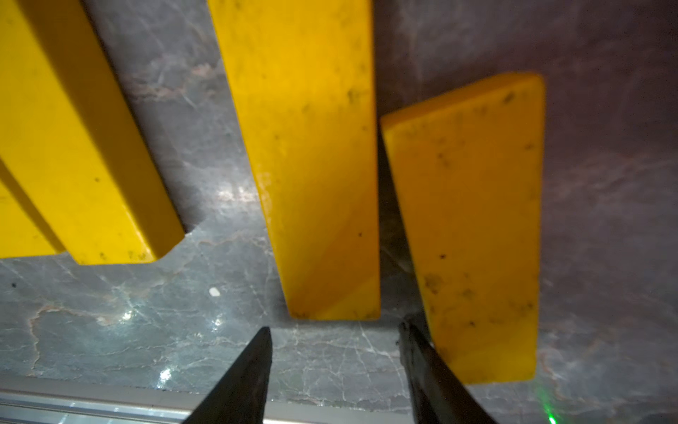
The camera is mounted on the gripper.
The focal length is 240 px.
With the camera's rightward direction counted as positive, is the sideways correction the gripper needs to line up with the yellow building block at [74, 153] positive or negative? negative
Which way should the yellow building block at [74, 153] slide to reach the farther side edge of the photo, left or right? right
